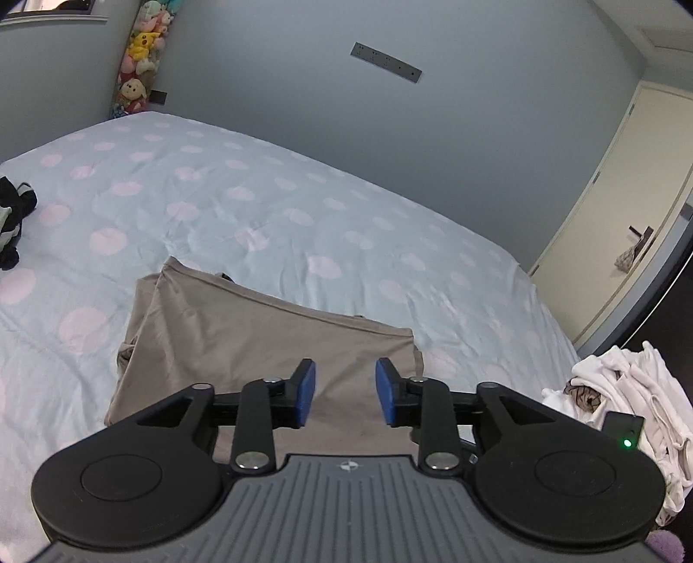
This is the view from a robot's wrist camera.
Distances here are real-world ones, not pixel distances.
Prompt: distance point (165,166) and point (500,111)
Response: 191.2 cm or so.

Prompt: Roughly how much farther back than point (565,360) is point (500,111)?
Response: Point (500,111) is farther by 88.0 cm.

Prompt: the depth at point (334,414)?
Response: 38.0 cm, roughly.

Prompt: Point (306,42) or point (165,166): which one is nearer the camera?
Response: Point (165,166) is closer to the camera.

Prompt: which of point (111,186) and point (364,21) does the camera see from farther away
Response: Point (364,21) is further.

